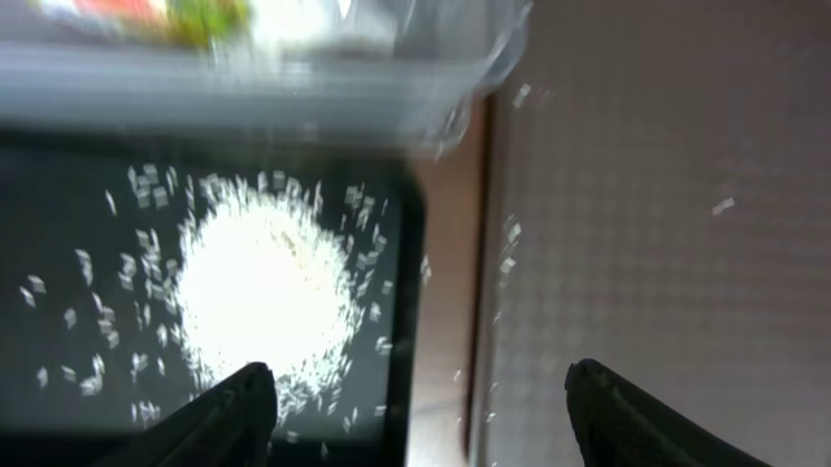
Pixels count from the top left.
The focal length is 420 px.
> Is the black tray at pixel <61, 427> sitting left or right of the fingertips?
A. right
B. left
B
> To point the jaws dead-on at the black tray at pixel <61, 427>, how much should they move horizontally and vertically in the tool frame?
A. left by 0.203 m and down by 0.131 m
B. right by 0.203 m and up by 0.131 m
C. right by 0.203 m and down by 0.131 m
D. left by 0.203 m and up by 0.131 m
A
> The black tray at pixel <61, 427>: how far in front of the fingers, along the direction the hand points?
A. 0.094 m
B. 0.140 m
A
